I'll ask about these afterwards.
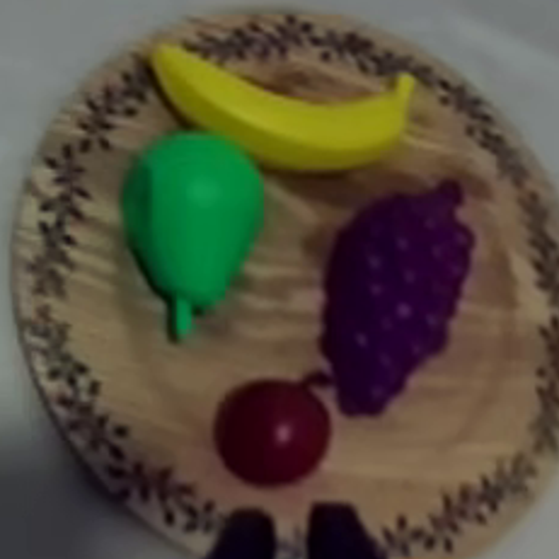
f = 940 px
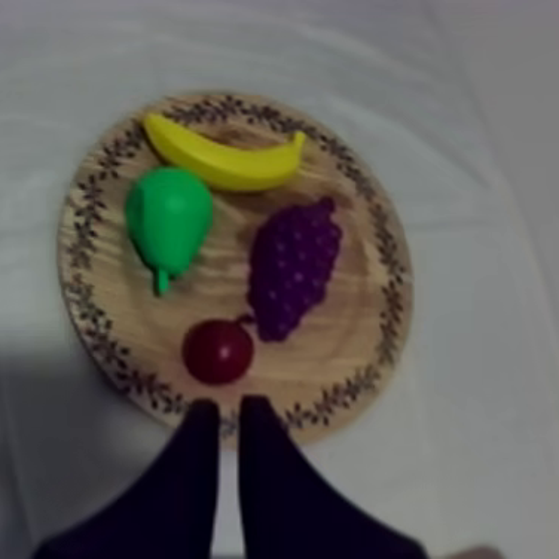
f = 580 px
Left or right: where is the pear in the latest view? Left.
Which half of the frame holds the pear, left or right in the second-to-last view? Left.
